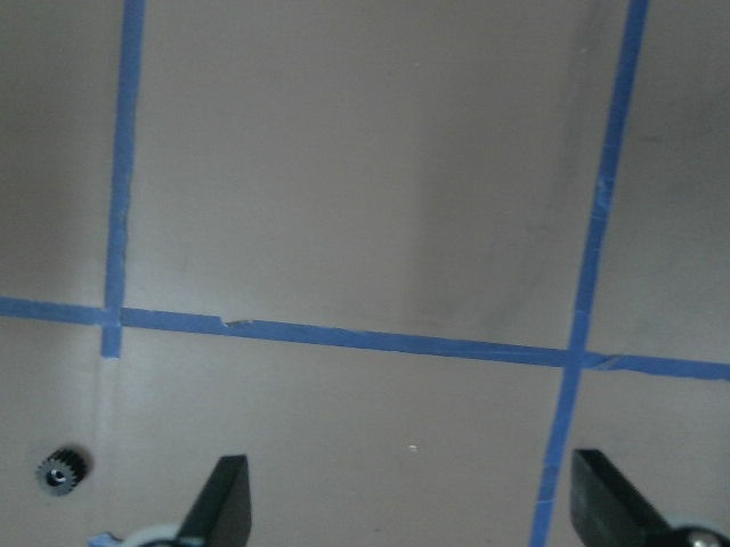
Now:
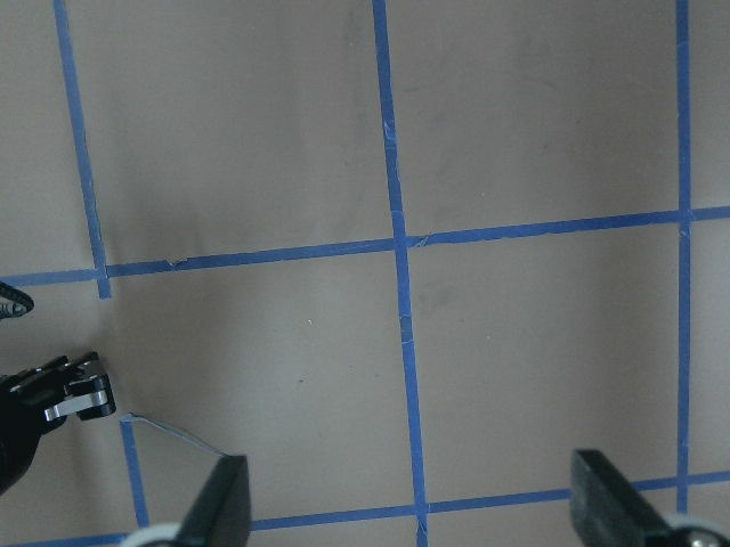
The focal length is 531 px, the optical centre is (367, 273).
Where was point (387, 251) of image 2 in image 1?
[552, 367]
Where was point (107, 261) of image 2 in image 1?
[126, 302]
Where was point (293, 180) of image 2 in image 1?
[443, 236]
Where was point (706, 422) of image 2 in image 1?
out of view
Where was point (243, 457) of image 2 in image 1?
on the gripper
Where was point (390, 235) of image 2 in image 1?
[563, 345]
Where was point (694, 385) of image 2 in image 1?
out of view
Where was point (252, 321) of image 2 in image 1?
[329, 432]
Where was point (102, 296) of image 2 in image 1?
[105, 352]
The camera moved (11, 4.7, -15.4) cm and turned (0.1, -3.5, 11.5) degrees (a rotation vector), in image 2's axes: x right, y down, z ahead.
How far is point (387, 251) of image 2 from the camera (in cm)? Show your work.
In image 1: (552, 367)
Lens distortion: small
Without the rotation = (552, 367) rotated by (-0.1, 3.5, -11.5) degrees = (605, 327)
Parallax in x = 605 - 387 = 218 px
Pixels from centre = 605 - 367 = 238 px
Depth = (focal length · move right - pixels from centre · move ahead) / parallax = (531 · 11 - 238 · (-15.4)) / 218 = (5841 - (-3665.2)) / 218 = 9506.2 / 218 = 43.6 cm
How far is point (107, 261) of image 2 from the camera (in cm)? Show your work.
In image 1: (126, 302)
Lens distortion: small
Without the rotation = (126, 302) rotated by (-0.1, 3.5, -11.5) degrees = (174, 345)
Parallax in y = 345 - 261 = 84 px
Pixels from centre = 345 - 273 = 72 px
Depth = (focal length · move down - pixels from centre · move ahead) / parallax = (531 · 4.7 - 72 · (-15.4)) / 84 = (2495.7 - (-1108.8)) / 84 = 3604.5 / 84 = 42.9 cm
